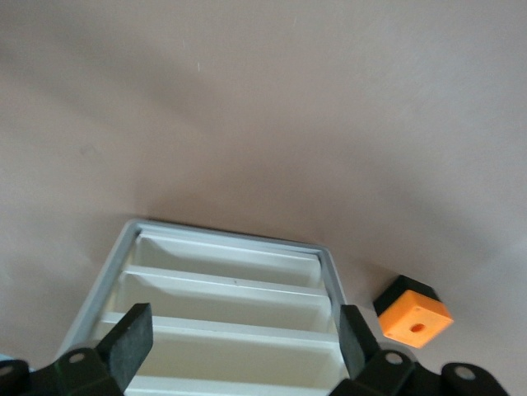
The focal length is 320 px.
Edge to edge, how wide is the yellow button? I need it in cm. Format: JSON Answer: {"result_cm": 8.5}
